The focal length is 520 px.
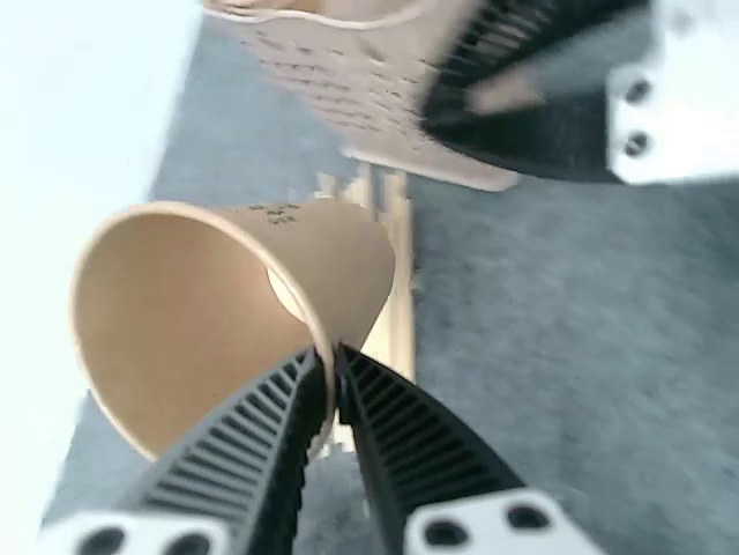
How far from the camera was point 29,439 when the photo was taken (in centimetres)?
42.4

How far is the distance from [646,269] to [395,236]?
13.8 centimetres

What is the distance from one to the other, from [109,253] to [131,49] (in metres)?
0.344

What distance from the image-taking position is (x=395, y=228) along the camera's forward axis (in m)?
0.324

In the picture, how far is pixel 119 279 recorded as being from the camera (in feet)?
0.507

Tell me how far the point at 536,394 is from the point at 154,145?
1.056 ft

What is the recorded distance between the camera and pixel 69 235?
0.424 m

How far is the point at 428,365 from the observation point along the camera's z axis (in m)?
0.306

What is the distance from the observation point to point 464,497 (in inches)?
3.16

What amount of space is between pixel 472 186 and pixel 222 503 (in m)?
0.258

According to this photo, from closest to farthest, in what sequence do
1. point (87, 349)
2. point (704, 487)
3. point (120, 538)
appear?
point (120, 538), point (87, 349), point (704, 487)

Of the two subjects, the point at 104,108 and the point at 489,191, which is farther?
the point at 104,108

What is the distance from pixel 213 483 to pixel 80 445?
388mm

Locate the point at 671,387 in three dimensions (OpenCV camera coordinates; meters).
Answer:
(0.157, 0.058, 0.265)

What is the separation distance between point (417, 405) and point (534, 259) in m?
0.212

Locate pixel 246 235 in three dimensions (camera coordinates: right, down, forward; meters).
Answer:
(-0.026, -0.009, 0.118)

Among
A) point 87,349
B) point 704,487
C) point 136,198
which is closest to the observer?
point 87,349

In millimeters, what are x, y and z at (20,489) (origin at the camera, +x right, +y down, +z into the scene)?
(-274, 174, 422)

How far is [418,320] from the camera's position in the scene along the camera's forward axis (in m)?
0.311

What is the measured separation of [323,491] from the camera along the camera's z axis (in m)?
0.320

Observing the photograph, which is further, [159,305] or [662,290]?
[662,290]

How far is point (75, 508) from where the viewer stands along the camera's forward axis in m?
0.402

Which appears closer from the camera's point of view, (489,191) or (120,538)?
(120,538)
